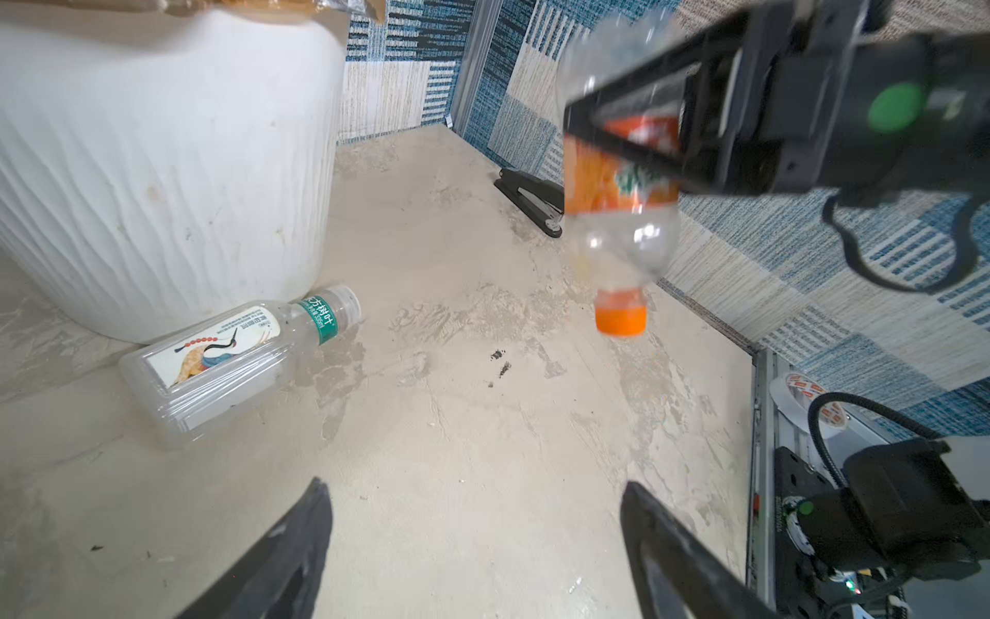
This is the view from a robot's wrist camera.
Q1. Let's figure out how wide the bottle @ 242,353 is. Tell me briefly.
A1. The true width of the bottle @ 242,353 is 62 mm.

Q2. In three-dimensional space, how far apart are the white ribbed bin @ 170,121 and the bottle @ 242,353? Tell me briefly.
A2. Measured in 3D, the distance from the white ribbed bin @ 170,121 to the bottle @ 242,353 is 141 mm.

